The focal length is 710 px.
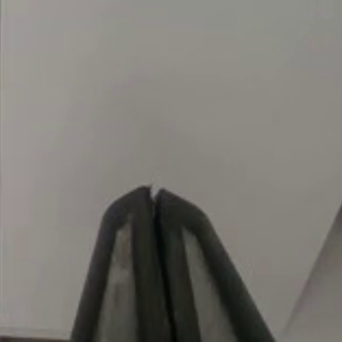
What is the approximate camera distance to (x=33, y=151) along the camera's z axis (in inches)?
18.66

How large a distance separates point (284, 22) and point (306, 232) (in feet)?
0.603

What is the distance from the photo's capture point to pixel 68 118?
18.18 inches

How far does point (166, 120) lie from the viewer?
0.475 m

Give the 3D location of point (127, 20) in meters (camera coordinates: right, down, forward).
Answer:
(-0.027, -0.087, 0.425)

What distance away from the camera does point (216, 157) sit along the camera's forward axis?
0.502 m

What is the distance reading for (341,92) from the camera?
1.582 ft

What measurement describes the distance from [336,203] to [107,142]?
183mm

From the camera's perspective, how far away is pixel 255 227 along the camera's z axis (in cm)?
55.2

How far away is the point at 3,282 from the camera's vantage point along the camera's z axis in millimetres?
551

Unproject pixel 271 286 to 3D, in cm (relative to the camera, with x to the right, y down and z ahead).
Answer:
(8.2, 9.7, 59.8)

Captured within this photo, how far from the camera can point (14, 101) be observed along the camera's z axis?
1.468ft

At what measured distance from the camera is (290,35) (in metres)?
0.449

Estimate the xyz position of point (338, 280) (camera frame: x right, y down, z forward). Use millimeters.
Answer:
(168, 112, 738)
